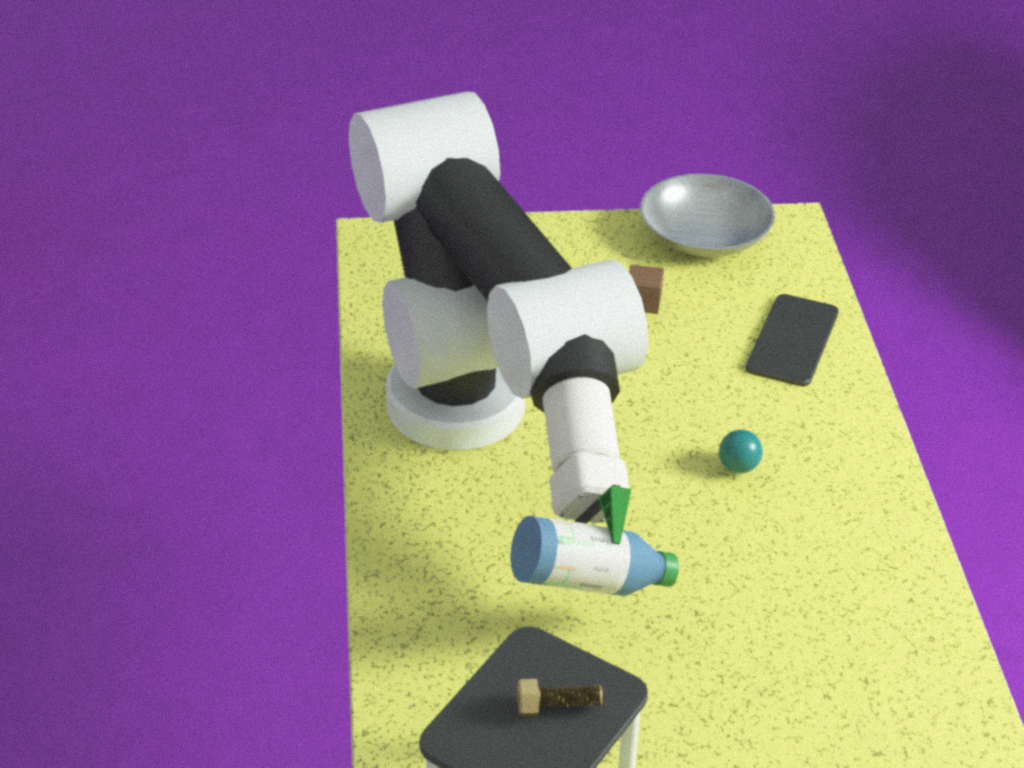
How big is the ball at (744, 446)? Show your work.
Real size ≈ 4.1 cm
Edges: (725, 467), (755, 436)
Size in pixels = √((755 − 725)² + (467 − 436)²) = 43 px
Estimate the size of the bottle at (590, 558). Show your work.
Real size ≈ 14.7 cm
Edges: (511, 547), (678, 570)
Size in pixels = √((678 − 511)² + (570 − 547)²) = 169 px
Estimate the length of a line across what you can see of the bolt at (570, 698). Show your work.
Real size ≈ 6.3 cm
Edges: (517, 698), (601, 698)
Size in pixels = 601 − 517 = 84 px
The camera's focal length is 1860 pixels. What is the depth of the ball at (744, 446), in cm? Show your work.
Depth = focal length × real size ÷ size in pixels = 1860 × 4.1 ÷ 43 = 177.3 cm
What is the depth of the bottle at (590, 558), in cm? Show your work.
Depth = focal length × real size ÷ size in pixels = 1860 × 14.7 ÷ 169 = 161.8 cm
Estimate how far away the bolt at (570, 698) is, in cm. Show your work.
Depth = focal length × real size ÷ size in pixels = 1860 × 6.3 ÷ 84 = 139.5 cm
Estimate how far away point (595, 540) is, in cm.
153.7
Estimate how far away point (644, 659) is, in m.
1.600
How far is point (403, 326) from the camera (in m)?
1.754
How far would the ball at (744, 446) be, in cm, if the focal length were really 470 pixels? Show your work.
Depth = focal length × real size ÷ size in pixels = 470 × 4.1 ÷ 43 = 44.8 cm
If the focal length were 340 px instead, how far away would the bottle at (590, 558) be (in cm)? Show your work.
Depth = focal length × real size ÷ size in pixels = 340 × 14.7 ÷ 169 = 29.6 cm
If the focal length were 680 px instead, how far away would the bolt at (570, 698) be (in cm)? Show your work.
Depth = focal length × real size ÷ size in pixels = 680 × 6.3 ÷ 84 = 51.0 cm
